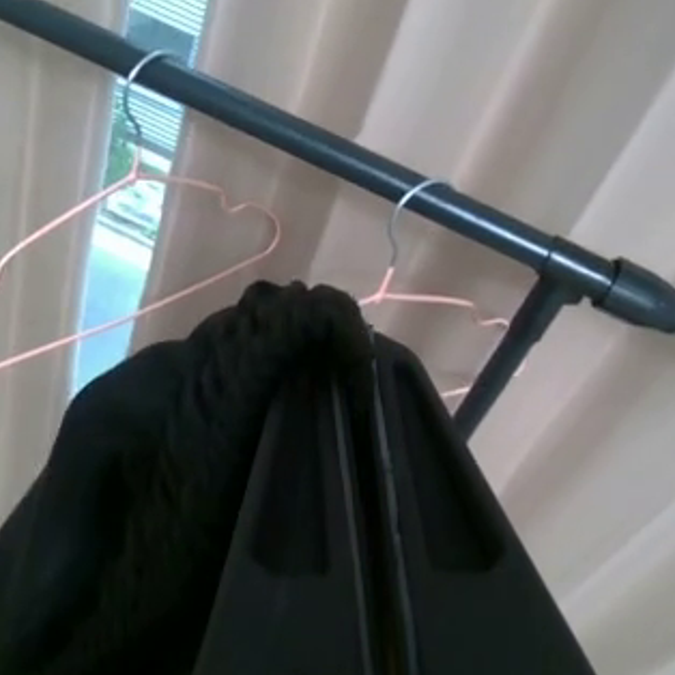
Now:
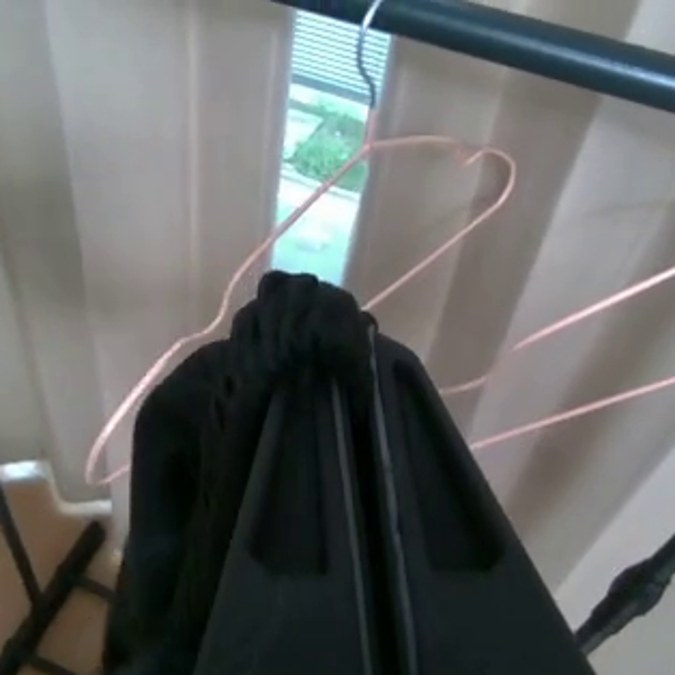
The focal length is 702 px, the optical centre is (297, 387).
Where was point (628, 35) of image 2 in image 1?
[364, 136]
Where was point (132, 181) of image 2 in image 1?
out of view
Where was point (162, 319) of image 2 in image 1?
out of view
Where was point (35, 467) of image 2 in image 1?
out of view
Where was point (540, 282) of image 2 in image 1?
hidden
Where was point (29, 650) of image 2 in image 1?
out of view
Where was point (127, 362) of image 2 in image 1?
out of view
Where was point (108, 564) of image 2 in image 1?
out of view
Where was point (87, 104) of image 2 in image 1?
out of view
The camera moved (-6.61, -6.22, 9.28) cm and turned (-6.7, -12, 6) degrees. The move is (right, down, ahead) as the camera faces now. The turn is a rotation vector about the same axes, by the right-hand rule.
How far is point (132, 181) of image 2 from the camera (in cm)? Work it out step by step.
Match in image 1: out of view, so can't triangulate
Depth by eye: about 76.3 cm
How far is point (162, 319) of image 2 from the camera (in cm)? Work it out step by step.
Match in image 1: out of view, so can't triangulate
Depth by eye: about 93.0 cm
